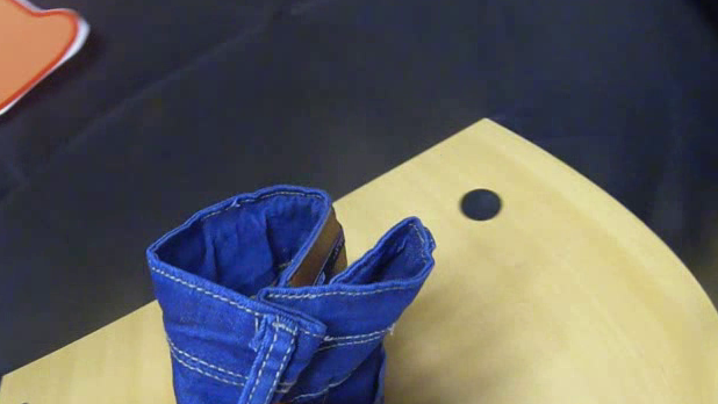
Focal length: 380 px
distance from camera to point 430,77:
17.7 inches.
farther object (point 170,179 | point 281,226):
Point 170,179.
closest to lens, point 248,168 or point 208,77:
Point 208,77.
depth of point 475,289:
14.4 inches.
point 30,283 depth (from camera):
13.3 inches.
